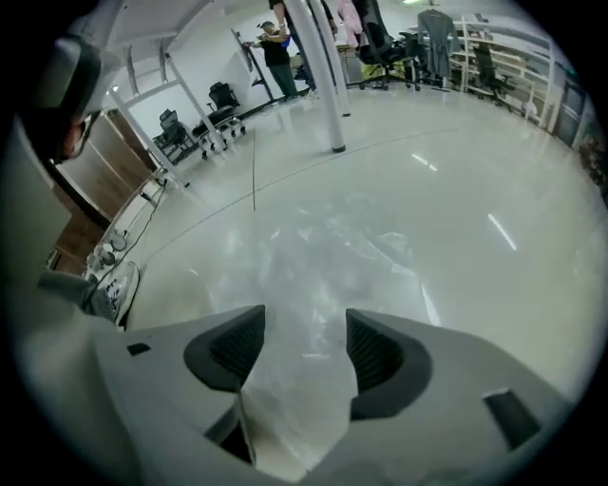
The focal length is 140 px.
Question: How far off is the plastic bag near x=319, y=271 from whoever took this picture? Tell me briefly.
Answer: About 16.7 centimetres from the camera.

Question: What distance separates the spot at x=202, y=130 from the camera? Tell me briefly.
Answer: It's 61.1 centimetres away.

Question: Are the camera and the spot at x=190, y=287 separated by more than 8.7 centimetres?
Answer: yes

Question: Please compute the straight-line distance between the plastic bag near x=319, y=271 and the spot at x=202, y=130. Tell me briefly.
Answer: About 103.9 centimetres apart.

